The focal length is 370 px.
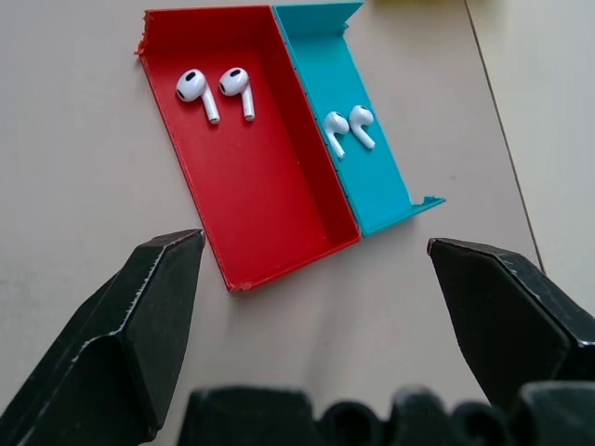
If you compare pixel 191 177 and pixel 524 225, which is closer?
pixel 191 177

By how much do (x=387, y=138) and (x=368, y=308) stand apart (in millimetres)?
125

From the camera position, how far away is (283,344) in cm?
20.0

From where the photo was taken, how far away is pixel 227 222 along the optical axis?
0.660 feet

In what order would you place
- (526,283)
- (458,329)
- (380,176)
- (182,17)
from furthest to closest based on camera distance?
(380,176), (182,17), (458,329), (526,283)

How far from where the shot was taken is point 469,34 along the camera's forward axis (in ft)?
1.129

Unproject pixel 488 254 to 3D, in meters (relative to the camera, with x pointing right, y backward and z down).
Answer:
(0.041, -0.076, 0.007)

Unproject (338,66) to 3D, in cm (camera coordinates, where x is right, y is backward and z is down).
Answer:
(3.2, -25.6, -10.9)

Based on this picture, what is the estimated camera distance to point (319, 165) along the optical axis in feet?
0.695

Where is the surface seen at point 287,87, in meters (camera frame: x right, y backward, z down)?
(-0.003, -0.213, -0.078)

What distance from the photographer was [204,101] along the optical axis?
0.205 m

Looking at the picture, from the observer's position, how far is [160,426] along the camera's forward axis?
0.067 m

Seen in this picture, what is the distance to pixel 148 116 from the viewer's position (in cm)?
20.1

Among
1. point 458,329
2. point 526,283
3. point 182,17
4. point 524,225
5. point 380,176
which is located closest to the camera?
point 526,283

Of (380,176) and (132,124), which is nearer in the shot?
(132,124)

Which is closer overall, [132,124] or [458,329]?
[458,329]

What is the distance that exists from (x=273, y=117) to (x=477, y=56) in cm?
23.8

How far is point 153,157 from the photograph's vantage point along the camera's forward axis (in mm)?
198

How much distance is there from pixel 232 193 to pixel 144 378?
0.152 m

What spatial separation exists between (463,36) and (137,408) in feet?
1.281

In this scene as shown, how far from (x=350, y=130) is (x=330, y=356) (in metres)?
0.145

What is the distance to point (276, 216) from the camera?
0.214 m
